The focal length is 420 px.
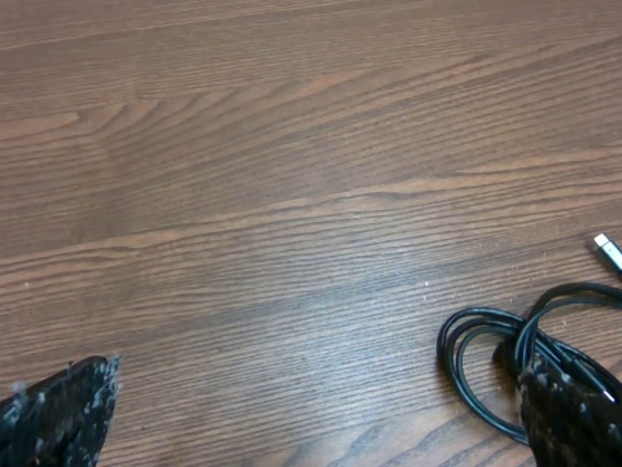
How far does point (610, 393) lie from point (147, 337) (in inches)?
11.23

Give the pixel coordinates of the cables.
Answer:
(442, 347)

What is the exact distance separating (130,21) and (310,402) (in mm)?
374

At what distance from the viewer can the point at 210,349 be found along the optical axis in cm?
27.3

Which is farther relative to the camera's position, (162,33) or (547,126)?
(162,33)

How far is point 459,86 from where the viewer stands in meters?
0.37

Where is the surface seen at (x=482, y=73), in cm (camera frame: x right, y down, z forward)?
(15.8, -14.8, 38.2)

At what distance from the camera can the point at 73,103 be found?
35.5 cm

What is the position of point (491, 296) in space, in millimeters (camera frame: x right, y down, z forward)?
(127, 44, 291)

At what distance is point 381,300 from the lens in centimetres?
28.9

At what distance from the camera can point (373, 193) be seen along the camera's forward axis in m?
0.32

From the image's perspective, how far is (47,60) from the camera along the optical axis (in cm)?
37.5

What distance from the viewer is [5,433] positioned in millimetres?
66

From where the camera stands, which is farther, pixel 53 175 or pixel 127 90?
pixel 127 90

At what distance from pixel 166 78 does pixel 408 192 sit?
0.758ft

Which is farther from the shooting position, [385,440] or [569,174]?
[569,174]

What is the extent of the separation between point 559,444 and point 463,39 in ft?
1.33

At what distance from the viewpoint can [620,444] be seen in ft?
0.21
